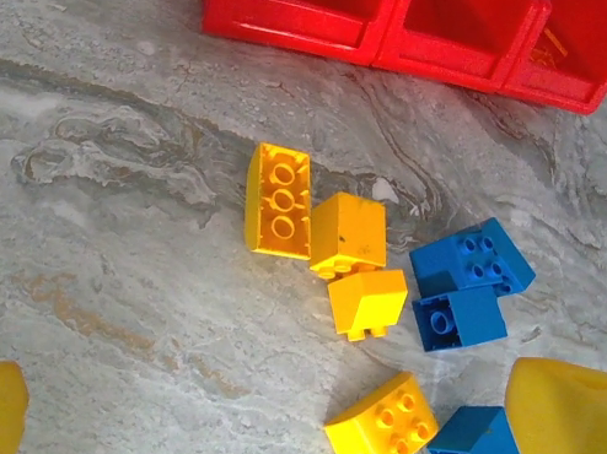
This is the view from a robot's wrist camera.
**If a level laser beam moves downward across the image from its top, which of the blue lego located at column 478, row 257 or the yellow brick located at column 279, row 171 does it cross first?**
the yellow brick

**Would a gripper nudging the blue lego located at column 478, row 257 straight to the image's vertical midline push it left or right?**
left

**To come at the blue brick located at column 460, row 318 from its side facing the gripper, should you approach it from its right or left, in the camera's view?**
left

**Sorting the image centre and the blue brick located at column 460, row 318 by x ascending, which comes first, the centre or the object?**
the centre

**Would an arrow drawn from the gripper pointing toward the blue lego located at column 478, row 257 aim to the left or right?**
right

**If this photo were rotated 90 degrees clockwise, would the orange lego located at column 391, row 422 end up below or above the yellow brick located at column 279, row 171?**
below

